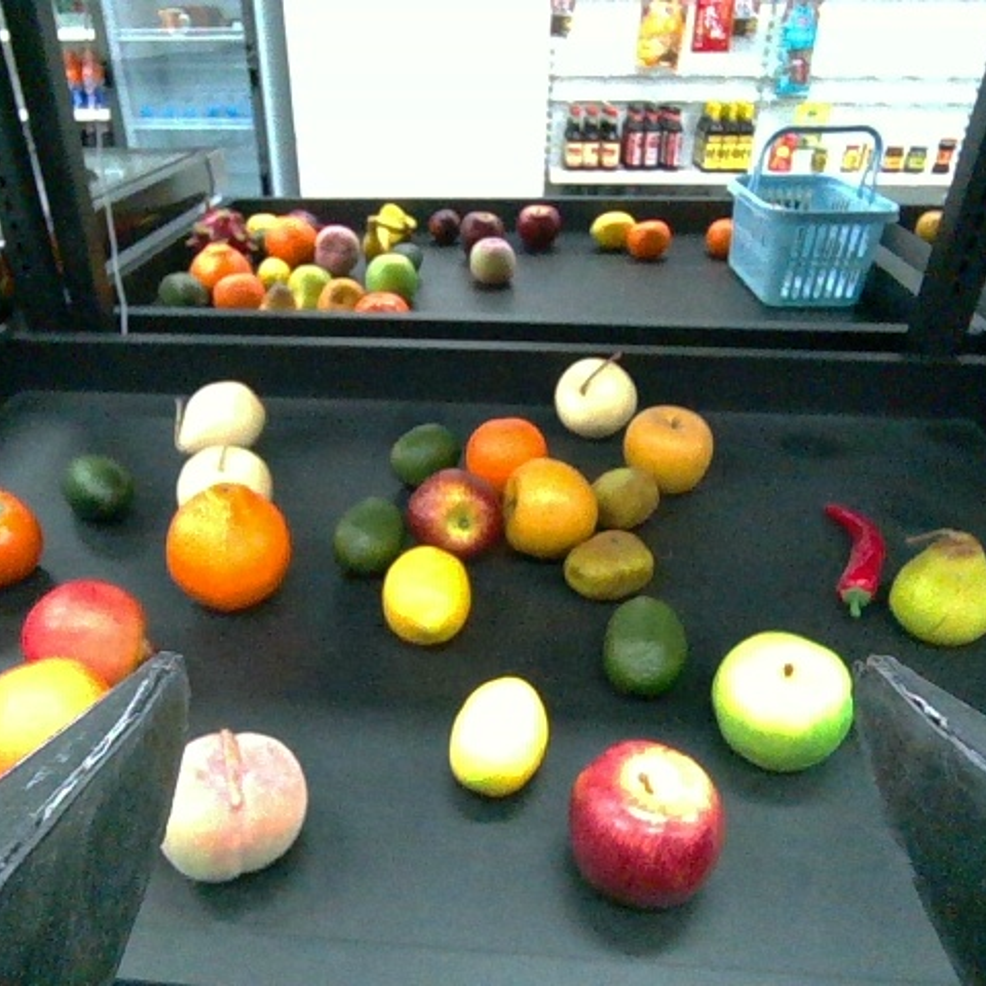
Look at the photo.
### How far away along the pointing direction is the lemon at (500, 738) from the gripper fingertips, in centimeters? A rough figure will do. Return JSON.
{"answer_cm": 29}

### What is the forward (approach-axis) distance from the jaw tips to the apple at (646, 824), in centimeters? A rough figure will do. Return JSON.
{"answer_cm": 20}

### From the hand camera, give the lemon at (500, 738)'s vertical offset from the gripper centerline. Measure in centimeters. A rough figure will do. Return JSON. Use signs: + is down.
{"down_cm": 31}

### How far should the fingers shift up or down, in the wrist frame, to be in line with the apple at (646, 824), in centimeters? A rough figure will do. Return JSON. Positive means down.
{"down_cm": 28}

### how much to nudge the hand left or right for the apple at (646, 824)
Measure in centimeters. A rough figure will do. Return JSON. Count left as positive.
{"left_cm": -9}

